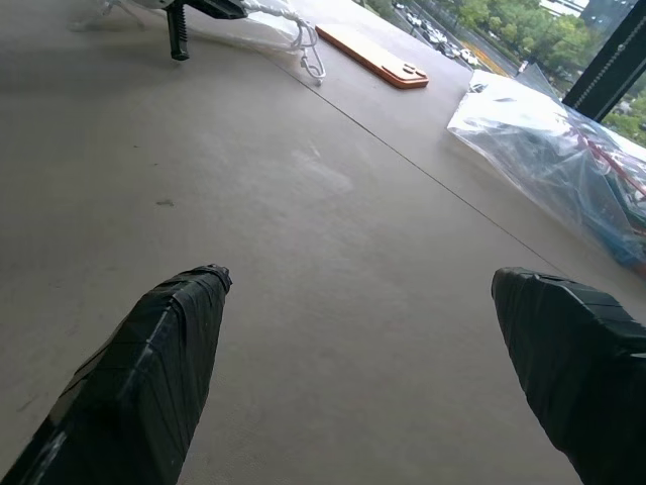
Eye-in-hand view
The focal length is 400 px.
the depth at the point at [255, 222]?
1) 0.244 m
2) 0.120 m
1) 0.244 m
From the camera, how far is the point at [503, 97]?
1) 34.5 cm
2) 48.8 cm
2) 48.8 cm
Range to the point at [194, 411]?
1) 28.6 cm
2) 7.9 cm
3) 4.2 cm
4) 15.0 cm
2) 7.9 cm
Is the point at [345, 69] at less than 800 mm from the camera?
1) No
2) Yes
2) Yes
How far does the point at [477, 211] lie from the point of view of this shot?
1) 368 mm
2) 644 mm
1) 368 mm
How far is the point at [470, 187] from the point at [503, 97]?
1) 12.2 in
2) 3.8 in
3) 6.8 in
3) 6.8 in
